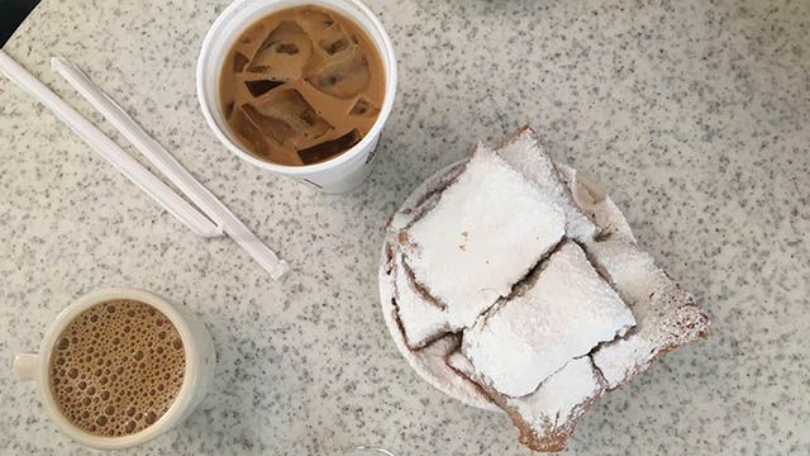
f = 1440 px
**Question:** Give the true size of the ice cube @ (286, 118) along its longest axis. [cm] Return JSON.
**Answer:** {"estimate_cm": 4.4}

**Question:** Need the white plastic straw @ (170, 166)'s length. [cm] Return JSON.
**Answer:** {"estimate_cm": 18.0}

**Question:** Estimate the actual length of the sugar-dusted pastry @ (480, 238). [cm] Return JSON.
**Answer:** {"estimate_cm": 9.7}

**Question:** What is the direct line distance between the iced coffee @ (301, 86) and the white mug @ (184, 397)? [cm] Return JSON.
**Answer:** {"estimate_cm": 17.4}

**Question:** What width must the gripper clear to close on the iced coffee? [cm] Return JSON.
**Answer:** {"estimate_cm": 8.1}

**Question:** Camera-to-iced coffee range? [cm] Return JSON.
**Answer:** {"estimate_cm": 74.5}

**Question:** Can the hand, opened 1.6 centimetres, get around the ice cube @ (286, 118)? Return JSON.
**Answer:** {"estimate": false}

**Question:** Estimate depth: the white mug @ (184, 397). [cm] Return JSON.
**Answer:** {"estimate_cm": 75.8}

